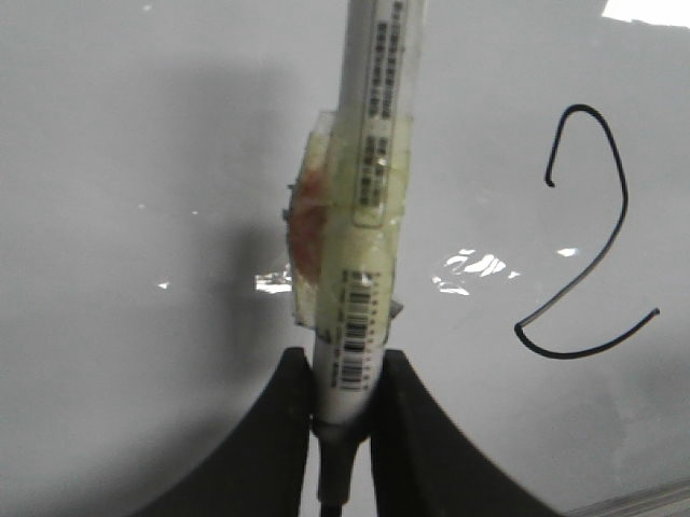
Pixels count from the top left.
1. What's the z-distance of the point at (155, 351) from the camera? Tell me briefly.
Around 13.9 centimeters.
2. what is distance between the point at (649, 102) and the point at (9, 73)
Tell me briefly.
About 21.4 centimeters apart.
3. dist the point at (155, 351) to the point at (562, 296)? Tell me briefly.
About 14.2 centimeters apart.
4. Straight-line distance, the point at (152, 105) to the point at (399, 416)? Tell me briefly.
Around 9.6 centimeters.
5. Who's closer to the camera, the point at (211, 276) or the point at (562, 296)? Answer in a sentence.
It looks like the point at (211, 276) is nearer.
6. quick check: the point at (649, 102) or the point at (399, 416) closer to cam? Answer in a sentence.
The point at (399, 416) is nearer the lens.
